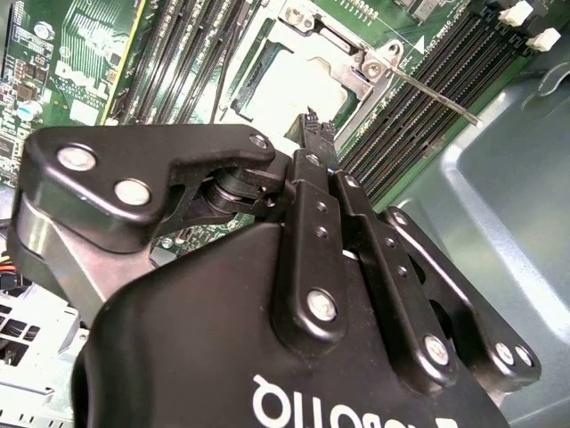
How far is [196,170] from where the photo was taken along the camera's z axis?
0.097m

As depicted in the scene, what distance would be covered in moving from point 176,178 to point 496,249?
13.8 centimetres

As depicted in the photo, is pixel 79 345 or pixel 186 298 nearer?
pixel 186 298

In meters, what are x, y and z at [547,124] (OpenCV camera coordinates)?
(0.122, -0.041, 0.161)

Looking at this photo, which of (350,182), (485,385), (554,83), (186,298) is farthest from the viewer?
(554,83)

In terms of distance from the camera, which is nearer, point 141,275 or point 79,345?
point 141,275

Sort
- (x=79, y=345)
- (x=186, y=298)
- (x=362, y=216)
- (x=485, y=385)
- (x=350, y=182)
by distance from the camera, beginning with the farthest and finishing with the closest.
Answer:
(x=79, y=345)
(x=350, y=182)
(x=362, y=216)
(x=485, y=385)
(x=186, y=298)

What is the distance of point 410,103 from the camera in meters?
0.189

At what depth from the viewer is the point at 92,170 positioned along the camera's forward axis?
0.071 metres

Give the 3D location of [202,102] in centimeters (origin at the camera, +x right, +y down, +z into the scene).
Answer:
(-4.3, -5.9, 18.7)

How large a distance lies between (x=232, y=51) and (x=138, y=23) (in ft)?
0.155

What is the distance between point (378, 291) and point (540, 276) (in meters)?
0.088

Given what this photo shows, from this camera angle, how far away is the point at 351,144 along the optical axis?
203 millimetres

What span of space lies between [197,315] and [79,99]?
176 millimetres

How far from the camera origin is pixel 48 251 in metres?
0.074

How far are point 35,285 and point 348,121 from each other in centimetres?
24.3

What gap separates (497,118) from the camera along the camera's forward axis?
7.45 inches

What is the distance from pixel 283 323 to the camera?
66 mm

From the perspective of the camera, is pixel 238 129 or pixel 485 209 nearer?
pixel 238 129

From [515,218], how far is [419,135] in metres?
0.070

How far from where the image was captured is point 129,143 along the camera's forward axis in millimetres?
84

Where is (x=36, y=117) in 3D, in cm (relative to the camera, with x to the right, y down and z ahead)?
(-13.6, -5.3, 19.3)

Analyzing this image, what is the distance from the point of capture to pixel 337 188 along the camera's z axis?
0.421 ft
